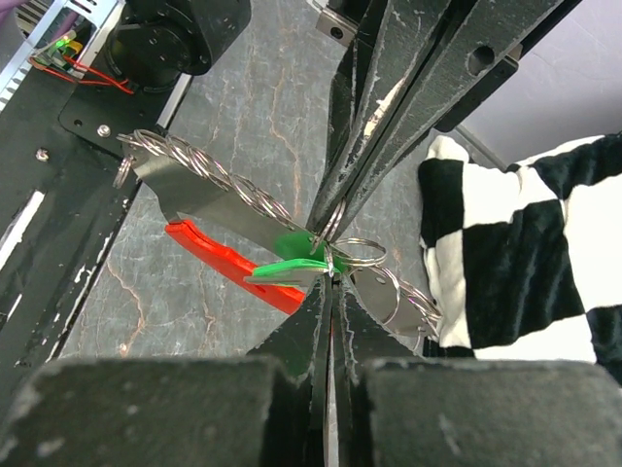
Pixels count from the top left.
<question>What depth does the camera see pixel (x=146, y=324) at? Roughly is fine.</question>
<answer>39 cm or so.</answer>
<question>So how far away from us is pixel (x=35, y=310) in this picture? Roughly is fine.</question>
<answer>Close to 35 cm.</answer>
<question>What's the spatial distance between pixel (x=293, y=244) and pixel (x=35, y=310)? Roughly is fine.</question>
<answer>About 28 cm apart.</answer>
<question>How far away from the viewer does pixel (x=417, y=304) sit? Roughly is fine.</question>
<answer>The camera is 17 cm from pixel (x=417, y=304).</answer>
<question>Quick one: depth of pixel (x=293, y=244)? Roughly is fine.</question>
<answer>17 cm.</answer>
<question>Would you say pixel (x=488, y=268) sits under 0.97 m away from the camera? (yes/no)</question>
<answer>yes</answer>
